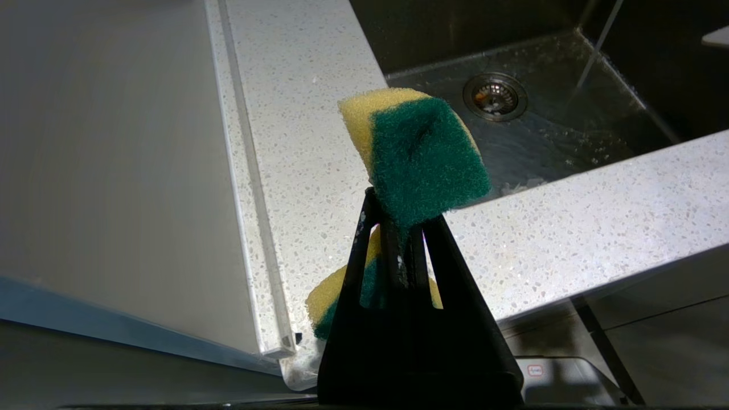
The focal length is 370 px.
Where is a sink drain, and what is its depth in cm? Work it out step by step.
Position in the image: (494, 94)
Endpoints: (463, 97), (526, 97)
Size in the image = 526 - 463 = 63 px
Real size ≈ 11.8 cm
Distance = focal length * real size / size in the image = 370 * 11.8 / 63 = 69.3 cm
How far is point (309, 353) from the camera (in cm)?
28.8
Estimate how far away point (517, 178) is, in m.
0.615
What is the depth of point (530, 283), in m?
0.299
